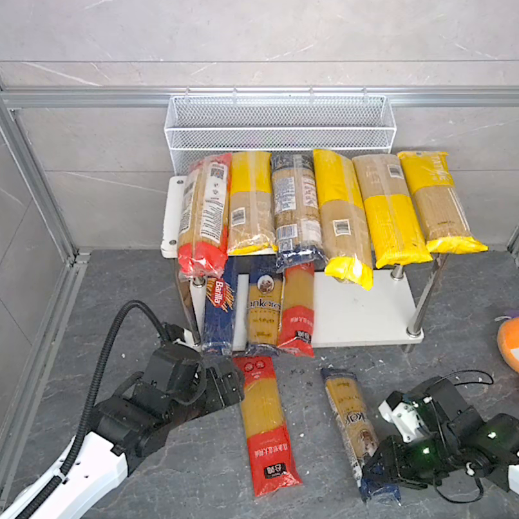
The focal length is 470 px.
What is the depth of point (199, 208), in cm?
75.0
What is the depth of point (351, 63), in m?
0.899
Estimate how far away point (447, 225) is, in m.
0.730
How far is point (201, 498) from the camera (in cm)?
83.6
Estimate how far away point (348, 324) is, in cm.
99.7
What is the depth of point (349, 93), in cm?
92.2
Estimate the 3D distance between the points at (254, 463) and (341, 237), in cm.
44.6
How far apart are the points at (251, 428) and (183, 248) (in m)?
0.397
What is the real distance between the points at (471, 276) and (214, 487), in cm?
79.6
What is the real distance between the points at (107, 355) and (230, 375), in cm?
21.4
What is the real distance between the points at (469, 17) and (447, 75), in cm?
10.4
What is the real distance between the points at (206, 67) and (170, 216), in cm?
32.5
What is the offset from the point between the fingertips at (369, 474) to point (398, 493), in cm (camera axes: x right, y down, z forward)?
3.8, 1.5, -3.9
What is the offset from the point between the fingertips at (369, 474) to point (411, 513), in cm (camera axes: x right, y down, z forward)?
7.9, 8.3, 3.5
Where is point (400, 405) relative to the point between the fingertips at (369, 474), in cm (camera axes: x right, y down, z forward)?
4.4, -12.1, -2.3
